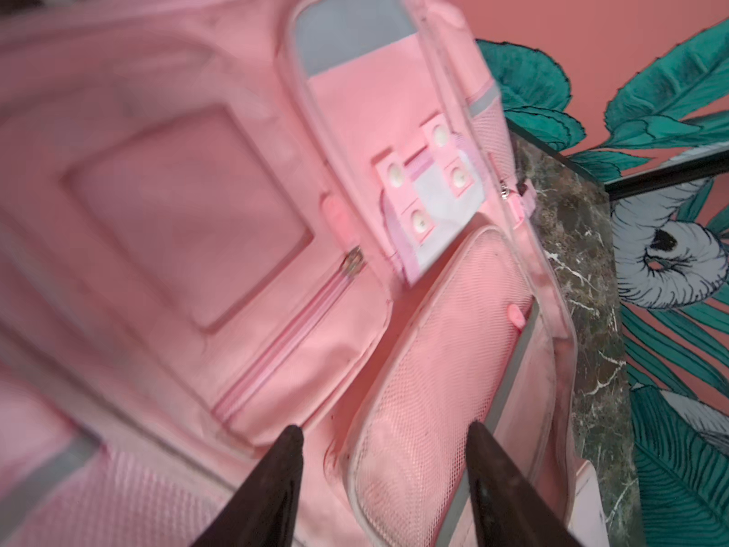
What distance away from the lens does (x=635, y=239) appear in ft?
1.938

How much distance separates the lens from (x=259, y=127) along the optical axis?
149 mm

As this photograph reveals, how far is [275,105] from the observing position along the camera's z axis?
0.156 metres

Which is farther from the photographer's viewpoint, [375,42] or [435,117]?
[435,117]

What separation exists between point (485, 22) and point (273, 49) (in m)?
0.255

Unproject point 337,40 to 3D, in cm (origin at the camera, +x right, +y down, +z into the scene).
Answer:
(-1.5, -12.8, 17.8)

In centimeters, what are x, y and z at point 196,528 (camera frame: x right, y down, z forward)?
(-6.4, 9.1, 12.4)

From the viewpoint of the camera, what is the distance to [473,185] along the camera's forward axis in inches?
9.46

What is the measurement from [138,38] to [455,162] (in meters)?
0.192

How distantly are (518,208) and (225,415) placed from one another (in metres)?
0.267

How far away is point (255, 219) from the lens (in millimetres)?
142

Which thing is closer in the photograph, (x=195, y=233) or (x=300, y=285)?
(x=195, y=233)

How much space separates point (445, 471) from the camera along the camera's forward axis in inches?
7.53

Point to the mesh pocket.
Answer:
[430,360]

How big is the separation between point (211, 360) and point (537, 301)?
27.5cm

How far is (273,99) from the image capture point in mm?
157

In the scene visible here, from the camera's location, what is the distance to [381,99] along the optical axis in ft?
0.644

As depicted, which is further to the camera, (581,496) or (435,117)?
(581,496)
